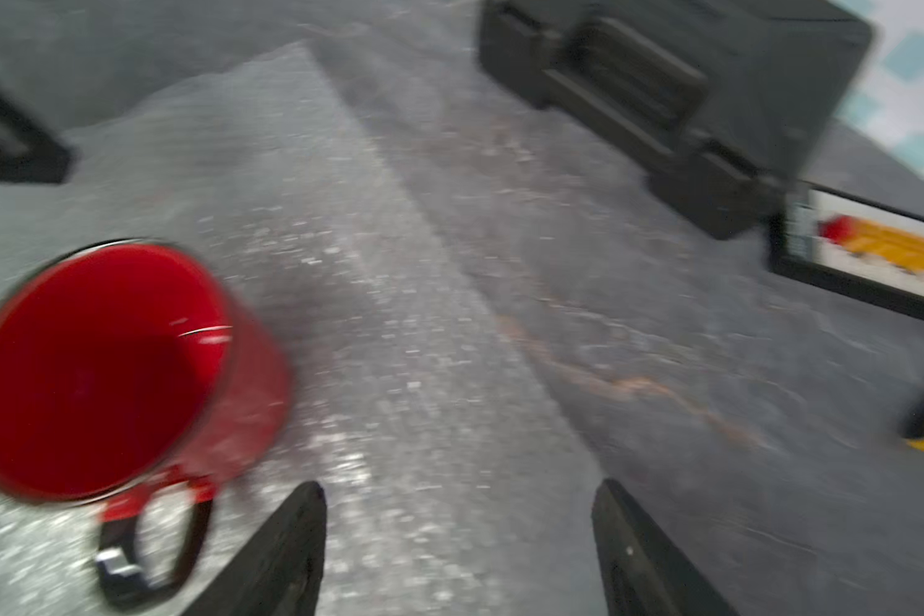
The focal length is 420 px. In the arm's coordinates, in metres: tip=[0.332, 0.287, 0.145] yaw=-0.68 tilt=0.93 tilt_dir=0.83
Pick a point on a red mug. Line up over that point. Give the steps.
Red mug: at (126, 383)
Where the gripper would land: (440, 509)
Gap right in the picture ≈ -0.146 m
Gap up in the picture ≈ 0.047 m
Picture right, in the arm's axes = (cos(yaw), sin(yaw)) = (cos(-0.68), sin(-0.68)) = (0.778, -0.629)
Picture up, in the arm's axes = (-sin(yaw), cos(yaw)) = (0.629, 0.778)
Move = gap right × picture right + gap up × picture up = -0.146 × (0.778, -0.629) + 0.047 × (0.629, 0.778) = (-0.084, 0.128) m
Target = tip + move = (0.332, 0.287) + (-0.084, 0.128) = (0.248, 0.415) m
Length of the move = √((-0.084)² + 0.128²) = 0.153 m
Lined up before moving (within 0.02 m)? 0.153 ≥ 0.02, so no
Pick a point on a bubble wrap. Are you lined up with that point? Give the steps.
Bubble wrap: at (242, 169)
Where the gripper would land: (440, 509)
Gap right in the picture ≈ -0.149 m
Gap up in the picture ≈ 0.201 m
Picture right, in the arm's axes = (cos(yaw), sin(yaw)) = (cos(-0.68), sin(-0.68)) = (0.778, -0.629)
Picture up, in the arm's axes = (-sin(yaw), cos(yaw)) = (0.629, 0.778)
Move = gap right × picture right + gap up × picture up = -0.149 × (0.778, -0.629) + 0.201 × (0.629, 0.778) = (0.011, 0.250) m
Target = tip + move = (0.332, 0.287) + (0.011, 0.250) = (0.343, 0.537) m
Length of the move = √(0.011² + 0.250²) = 0.250 m
Lined up (within 0.02 m)? 0.250 ≥ 0.02, so no
